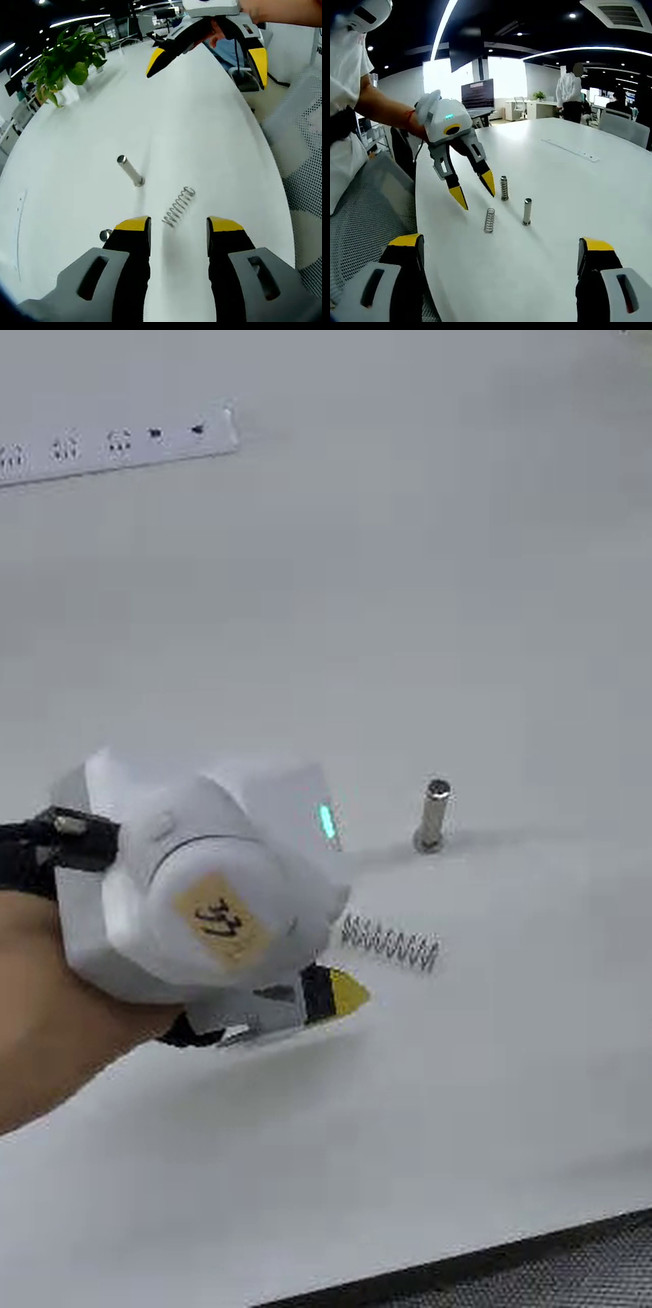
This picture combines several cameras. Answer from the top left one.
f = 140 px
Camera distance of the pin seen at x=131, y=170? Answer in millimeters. 165
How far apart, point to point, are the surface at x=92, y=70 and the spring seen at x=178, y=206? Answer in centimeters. 98.0
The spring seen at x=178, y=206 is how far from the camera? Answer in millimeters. 165
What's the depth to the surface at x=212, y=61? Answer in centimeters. 41.7
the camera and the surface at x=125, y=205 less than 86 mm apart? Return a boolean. False
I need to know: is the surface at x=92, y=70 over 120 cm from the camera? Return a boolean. False
